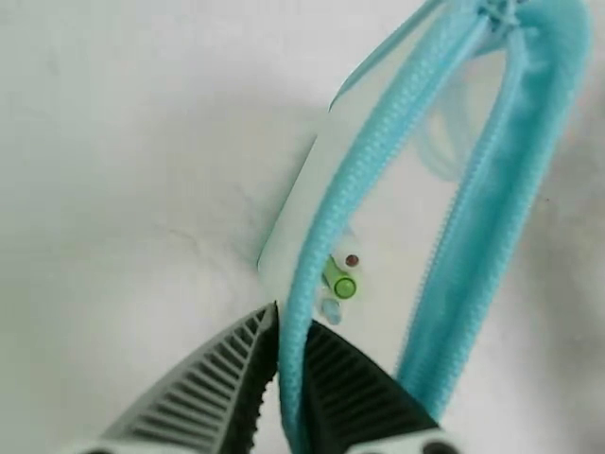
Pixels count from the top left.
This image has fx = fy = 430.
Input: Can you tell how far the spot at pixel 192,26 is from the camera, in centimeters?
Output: 32.7 cm or so.
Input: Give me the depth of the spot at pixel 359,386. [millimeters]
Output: Roughly 98 mm from the viewpoint.
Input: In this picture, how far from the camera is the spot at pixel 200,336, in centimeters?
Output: Its depth is about 29.7 cm.
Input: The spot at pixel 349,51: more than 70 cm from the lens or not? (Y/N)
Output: N
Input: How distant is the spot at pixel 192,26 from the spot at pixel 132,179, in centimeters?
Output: Approximately 12.5 cm.
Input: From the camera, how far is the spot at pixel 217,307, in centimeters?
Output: Somewhere near 29.9 cm.
